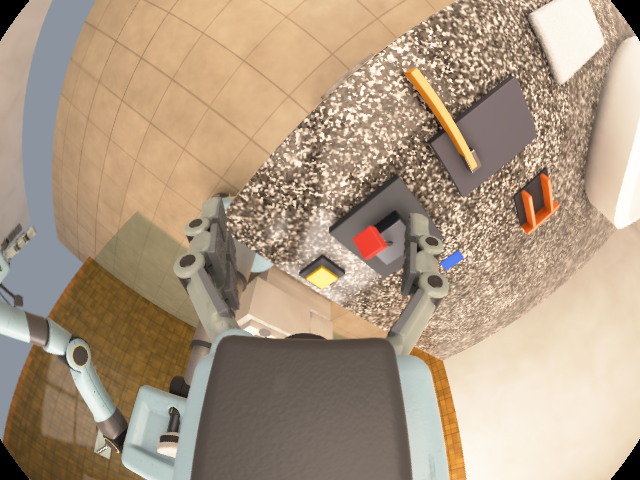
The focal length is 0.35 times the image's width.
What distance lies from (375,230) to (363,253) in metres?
0.03

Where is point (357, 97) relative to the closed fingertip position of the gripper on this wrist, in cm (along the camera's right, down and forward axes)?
(5.1, -17.6, 10.8)

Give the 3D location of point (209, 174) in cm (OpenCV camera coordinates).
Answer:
(-64.9, -38.5, 118.9)

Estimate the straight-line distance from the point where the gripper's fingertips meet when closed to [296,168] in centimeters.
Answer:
20.0

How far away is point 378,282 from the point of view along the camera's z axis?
1.548 ft

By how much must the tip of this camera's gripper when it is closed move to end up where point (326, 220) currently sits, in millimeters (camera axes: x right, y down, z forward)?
(13, -22, 230)

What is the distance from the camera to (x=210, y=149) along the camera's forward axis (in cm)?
109.5

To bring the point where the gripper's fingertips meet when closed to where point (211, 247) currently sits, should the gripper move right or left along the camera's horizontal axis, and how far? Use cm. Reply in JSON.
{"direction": "left", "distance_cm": 4.6}

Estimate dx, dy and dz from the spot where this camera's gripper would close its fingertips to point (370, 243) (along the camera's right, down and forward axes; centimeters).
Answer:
(6.0, 1.4, 11.2)

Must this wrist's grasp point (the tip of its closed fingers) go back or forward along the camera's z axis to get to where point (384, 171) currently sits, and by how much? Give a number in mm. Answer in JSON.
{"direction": "forward", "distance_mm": 174}

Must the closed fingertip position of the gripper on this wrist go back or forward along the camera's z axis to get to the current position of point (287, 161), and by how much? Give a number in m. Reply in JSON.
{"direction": "forward", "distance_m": 0.166}

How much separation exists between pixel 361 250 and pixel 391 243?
94mm

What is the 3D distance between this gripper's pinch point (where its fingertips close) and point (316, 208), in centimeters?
21.9

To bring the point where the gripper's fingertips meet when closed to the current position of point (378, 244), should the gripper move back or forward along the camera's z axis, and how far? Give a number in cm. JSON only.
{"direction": "forward", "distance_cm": 10.7}

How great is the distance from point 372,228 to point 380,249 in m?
0.03

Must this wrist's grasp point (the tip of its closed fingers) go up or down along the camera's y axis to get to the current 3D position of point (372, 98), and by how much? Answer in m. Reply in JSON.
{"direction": "up", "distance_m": 0.176}

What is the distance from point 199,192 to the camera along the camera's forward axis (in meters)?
1.26

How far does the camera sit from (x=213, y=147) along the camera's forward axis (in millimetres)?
1090

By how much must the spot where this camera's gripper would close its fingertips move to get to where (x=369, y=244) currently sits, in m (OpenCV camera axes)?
(0.059, 0.016, 0.113)

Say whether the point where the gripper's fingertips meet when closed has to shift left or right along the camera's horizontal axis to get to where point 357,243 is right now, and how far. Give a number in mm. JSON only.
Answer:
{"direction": "right", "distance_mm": 46}
